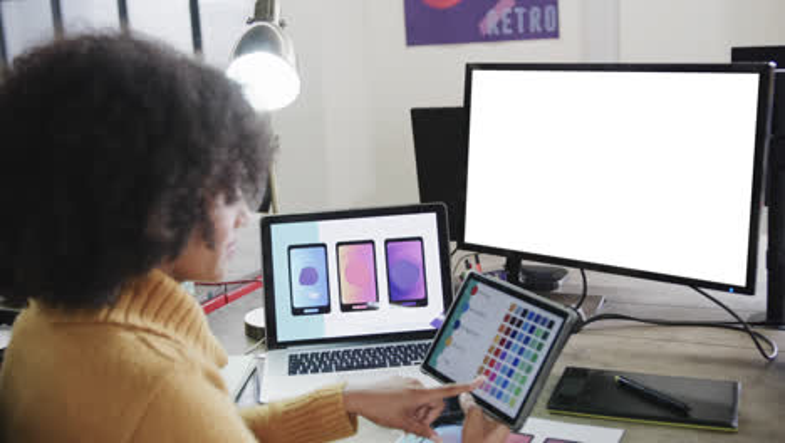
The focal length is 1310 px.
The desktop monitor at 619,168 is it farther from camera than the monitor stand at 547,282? No.
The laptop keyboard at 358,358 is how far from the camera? 2.39 m.
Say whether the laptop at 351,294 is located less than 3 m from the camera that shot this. Yes.
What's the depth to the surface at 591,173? 2.41 m.
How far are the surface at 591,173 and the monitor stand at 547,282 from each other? 0.40 m.
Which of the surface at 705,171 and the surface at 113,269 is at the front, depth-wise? The surface at 113,269.
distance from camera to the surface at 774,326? 2.45 m.
